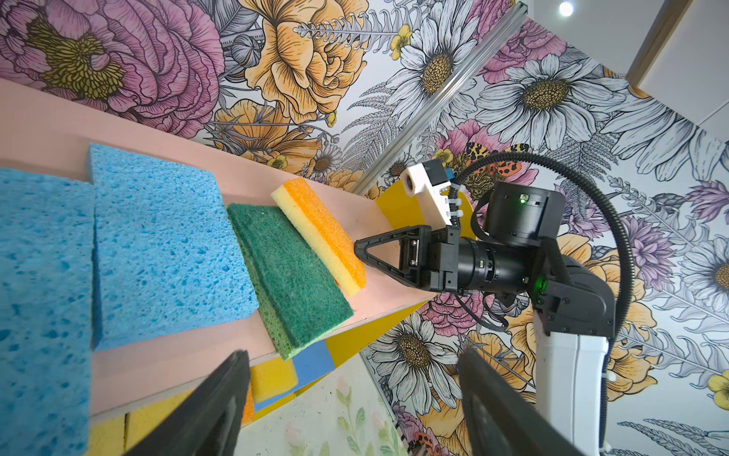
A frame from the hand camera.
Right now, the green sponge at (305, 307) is 0.10 metres from the gripper tips.
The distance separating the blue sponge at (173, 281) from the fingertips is 0.11 metres.
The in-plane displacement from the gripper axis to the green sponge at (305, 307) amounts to 0.04 metres left and 0.05 metres down.
